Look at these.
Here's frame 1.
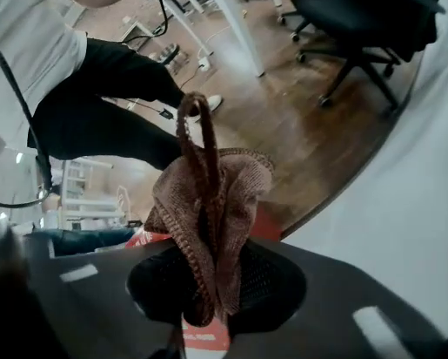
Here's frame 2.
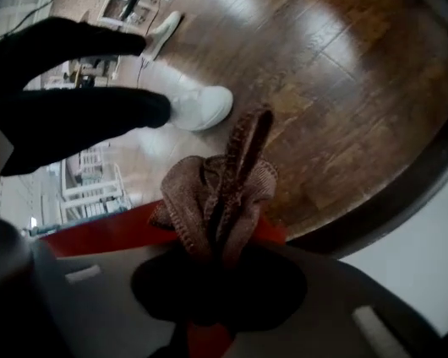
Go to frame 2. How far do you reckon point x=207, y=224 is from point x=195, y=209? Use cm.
1.5

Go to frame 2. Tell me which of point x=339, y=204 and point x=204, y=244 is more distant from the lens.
point x=339, y=204

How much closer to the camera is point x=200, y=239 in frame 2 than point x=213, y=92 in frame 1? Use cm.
74.7

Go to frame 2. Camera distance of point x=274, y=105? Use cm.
21.2

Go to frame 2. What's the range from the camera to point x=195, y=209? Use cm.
9.5

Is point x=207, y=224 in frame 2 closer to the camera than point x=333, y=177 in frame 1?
yes

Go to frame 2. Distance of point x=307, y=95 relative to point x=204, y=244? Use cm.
26.6

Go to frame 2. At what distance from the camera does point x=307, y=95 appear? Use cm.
17.5

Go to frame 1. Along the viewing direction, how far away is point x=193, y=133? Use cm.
86.4

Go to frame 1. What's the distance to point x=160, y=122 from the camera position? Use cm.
107.4

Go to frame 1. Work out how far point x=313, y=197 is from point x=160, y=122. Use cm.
127.3

